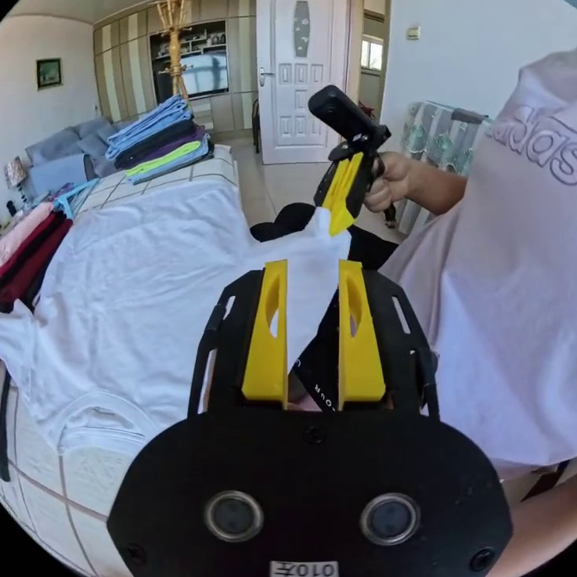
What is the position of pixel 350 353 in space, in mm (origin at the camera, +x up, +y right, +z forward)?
(-23, 21, 74)

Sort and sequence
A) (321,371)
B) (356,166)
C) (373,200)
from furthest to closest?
1. (321,371)
2. (373,200)
3. (356,166)

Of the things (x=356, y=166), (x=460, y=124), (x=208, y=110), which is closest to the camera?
(x=356, y=166)

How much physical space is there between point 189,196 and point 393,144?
1428 millimetres

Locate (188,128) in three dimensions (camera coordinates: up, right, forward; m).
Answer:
(0.668, -0.448, 0.732)

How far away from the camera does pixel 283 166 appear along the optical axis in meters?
2.44

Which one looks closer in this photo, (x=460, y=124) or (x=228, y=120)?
(x=460, y=124)

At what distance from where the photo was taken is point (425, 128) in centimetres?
81.6

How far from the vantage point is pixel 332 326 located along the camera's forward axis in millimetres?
376

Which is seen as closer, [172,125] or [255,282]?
[255,282]

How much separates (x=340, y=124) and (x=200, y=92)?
4.34m

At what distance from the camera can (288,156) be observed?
2.41m

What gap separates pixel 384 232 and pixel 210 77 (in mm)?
3926

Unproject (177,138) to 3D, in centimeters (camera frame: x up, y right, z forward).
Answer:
(62.4, -49.5, 73.9)

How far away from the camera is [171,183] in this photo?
0.73 meters

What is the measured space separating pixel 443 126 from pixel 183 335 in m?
1.31

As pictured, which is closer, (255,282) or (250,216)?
(255,282)

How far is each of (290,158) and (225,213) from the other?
2.34 m

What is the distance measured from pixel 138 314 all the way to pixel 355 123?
1.491 feet

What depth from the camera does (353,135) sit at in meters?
0.24

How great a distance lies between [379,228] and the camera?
5.173 ft

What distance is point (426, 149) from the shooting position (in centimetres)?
86.5

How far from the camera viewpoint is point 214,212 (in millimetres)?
572
